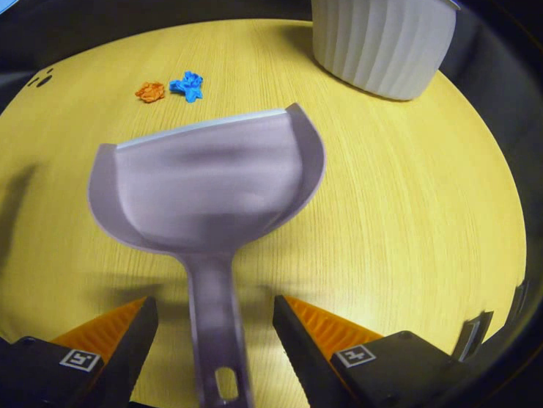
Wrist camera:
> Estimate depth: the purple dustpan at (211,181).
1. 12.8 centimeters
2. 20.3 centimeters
2
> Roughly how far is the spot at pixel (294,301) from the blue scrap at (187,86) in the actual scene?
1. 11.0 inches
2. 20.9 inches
1
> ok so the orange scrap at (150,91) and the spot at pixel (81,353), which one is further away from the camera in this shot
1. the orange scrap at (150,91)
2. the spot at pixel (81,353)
1
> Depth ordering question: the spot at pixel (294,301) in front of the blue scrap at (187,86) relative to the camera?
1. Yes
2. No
1
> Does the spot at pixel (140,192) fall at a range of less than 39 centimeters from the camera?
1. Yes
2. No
1
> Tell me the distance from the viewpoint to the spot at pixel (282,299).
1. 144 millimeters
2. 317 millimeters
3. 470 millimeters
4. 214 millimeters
1
